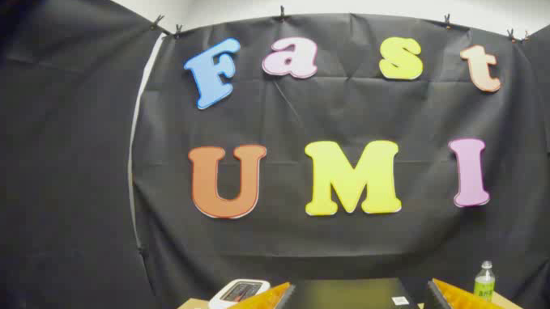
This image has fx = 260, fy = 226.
pixel of the small green bottle - column 483, row 281
depth to point column 279, row 267 - 852 millimeters
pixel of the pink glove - not in the image
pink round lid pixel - not found
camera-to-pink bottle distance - not in view
farther target (point column 240, row 8, point column 217, row 249) - point column 240, row 8
